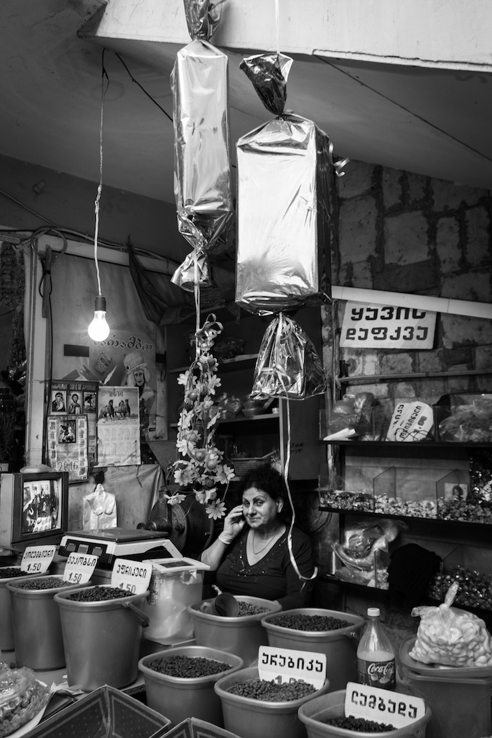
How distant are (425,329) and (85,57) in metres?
2.12

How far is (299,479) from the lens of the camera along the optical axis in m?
3.55

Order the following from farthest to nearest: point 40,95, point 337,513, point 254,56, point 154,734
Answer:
point 337,513 > point 40,95 > point 254,56 > point 154,734

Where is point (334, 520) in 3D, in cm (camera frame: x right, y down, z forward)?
(53, 90, 353)

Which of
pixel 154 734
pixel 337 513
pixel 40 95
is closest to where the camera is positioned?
pixel 154 734

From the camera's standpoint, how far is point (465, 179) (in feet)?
9.56

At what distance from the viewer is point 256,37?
1750mm

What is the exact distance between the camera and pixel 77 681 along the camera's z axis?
5.48 ft

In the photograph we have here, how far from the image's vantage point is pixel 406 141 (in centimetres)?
239

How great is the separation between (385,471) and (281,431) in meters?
0.67

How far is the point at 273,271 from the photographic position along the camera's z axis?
1.46 metres

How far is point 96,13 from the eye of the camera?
226 cm

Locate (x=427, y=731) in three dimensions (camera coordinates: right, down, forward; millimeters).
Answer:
(379, 759, 1238)

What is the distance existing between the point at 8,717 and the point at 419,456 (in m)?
2.32

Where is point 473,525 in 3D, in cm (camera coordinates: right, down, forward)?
(101, 69, 262)

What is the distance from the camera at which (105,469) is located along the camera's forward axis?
389 cm

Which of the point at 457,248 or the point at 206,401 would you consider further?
the point at 457,248

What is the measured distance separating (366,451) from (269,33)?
229cm

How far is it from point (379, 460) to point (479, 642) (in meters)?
2.07

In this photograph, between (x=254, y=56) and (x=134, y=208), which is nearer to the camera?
(x=254, y=56)

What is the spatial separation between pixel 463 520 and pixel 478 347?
88 cm

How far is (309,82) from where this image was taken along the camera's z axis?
1.89 meters

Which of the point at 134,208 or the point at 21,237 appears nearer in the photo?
the point at 21,237
